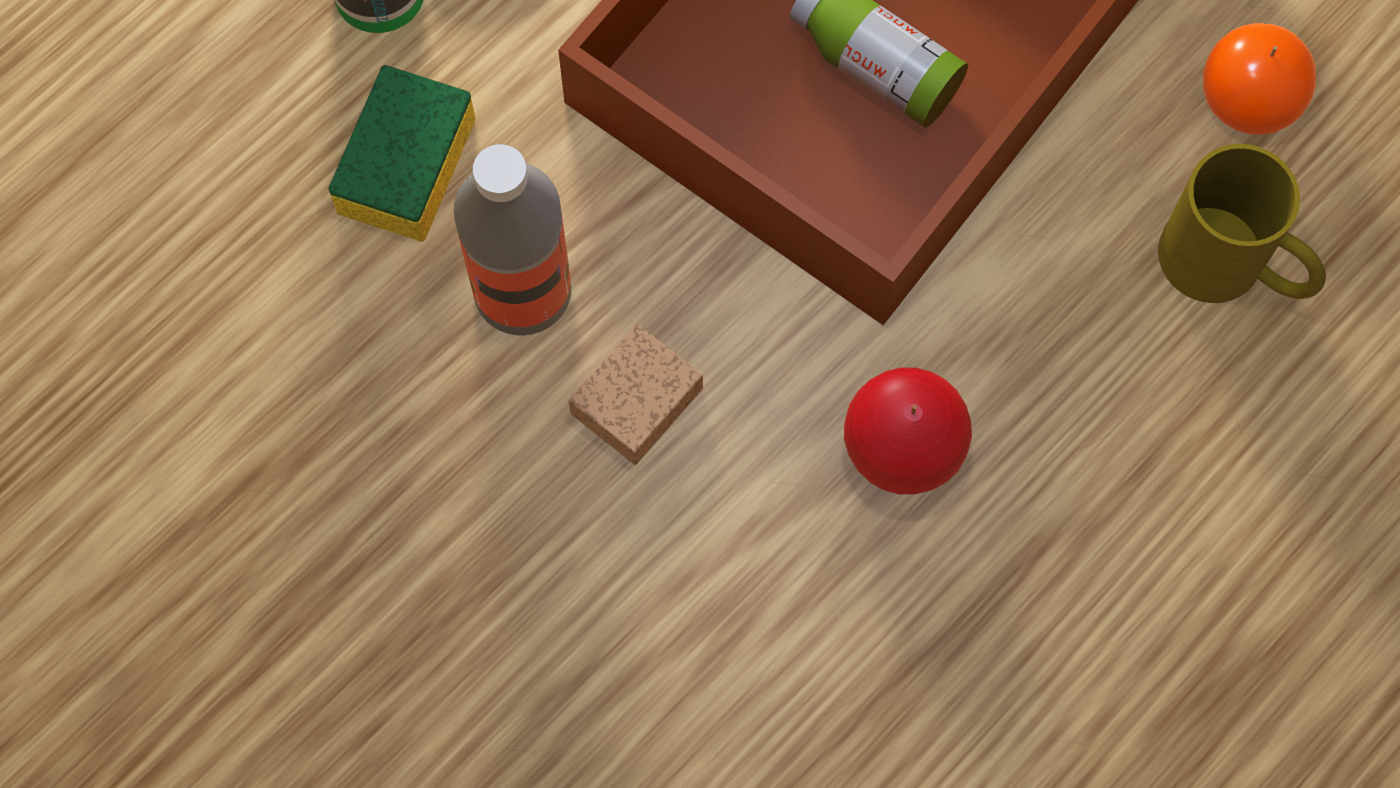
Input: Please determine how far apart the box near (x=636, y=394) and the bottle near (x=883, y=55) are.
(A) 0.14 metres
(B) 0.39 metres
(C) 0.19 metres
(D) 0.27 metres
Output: D
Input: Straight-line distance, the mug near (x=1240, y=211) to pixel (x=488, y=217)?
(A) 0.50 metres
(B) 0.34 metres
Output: A
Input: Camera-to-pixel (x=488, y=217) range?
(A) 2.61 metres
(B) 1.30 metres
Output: B
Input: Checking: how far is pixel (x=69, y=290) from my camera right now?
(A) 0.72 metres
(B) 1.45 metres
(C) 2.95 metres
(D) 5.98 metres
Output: B
